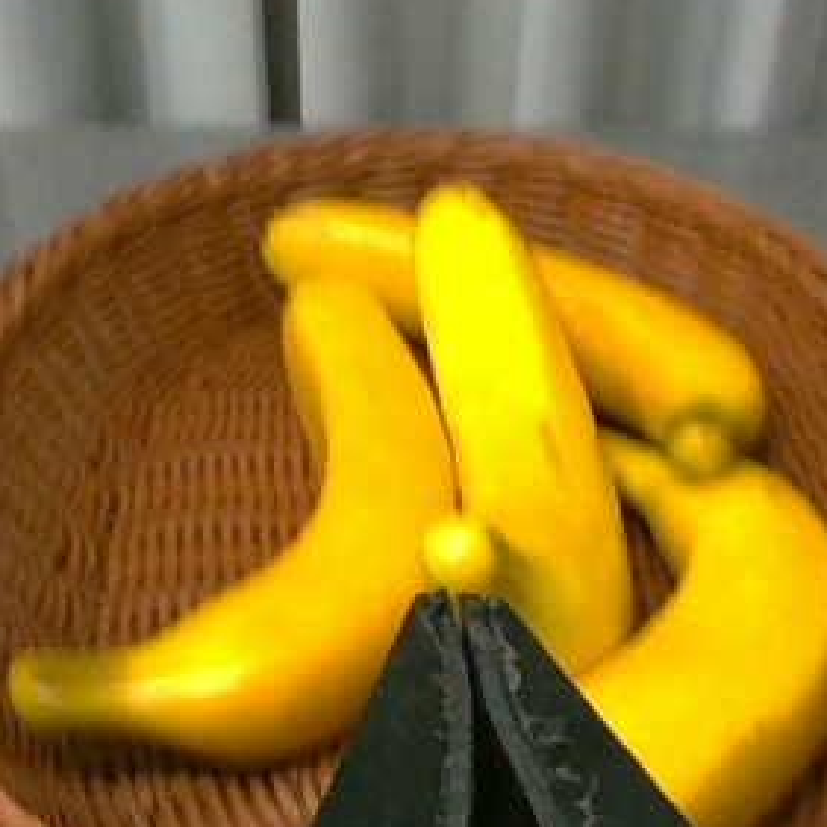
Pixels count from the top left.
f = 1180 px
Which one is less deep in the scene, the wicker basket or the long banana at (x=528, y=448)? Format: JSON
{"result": "long banana"}
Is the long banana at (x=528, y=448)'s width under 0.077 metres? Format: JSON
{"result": true}
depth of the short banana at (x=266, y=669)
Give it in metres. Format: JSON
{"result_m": 0.252}
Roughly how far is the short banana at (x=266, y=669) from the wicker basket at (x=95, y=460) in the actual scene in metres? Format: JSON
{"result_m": 0.116}
